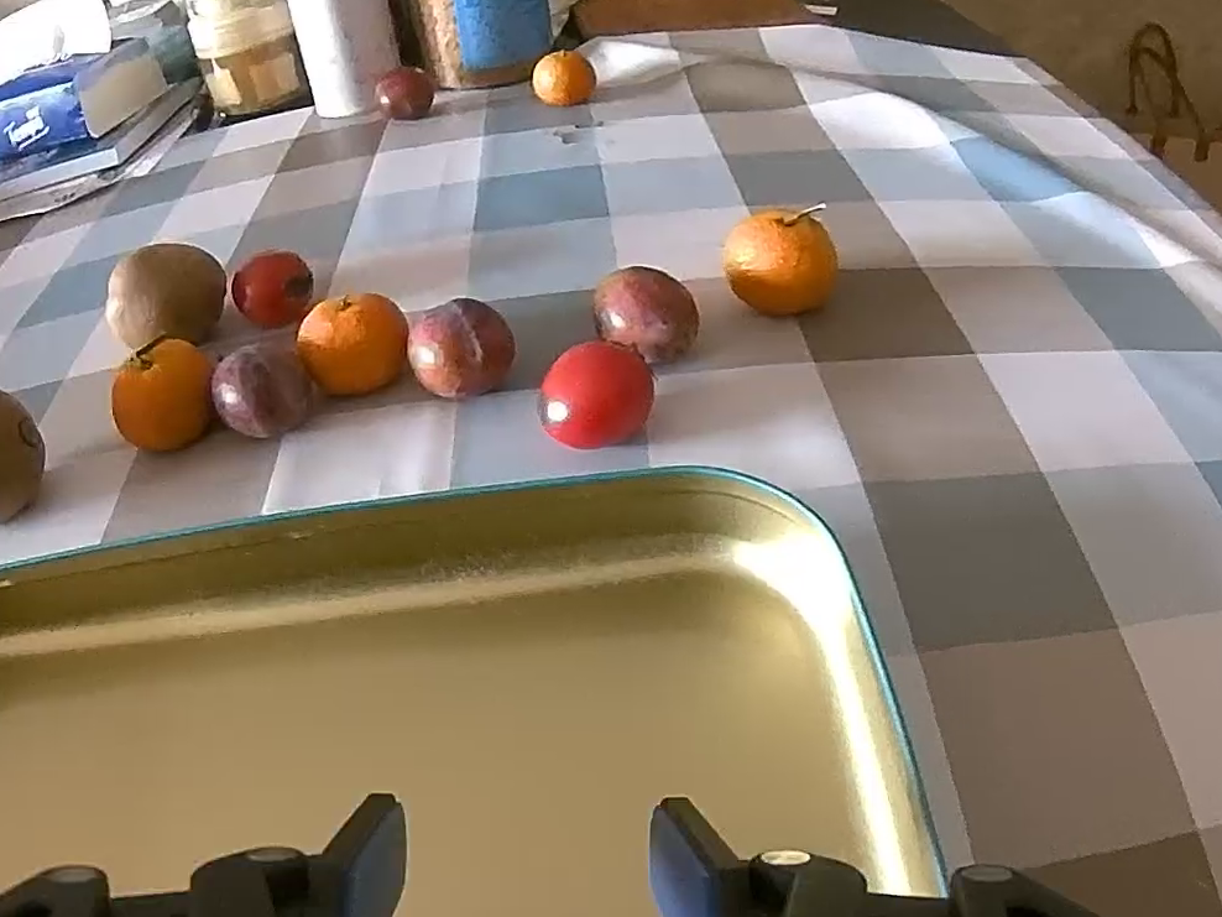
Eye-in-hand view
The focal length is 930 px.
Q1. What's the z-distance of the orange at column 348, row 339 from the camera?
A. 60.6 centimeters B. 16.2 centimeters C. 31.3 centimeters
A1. C

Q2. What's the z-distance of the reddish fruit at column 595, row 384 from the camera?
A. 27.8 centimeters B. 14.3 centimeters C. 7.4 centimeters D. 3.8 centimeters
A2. A

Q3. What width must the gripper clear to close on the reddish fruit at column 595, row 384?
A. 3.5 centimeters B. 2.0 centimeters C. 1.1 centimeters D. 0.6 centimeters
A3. A

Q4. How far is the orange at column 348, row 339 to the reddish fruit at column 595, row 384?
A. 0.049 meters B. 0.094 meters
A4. B

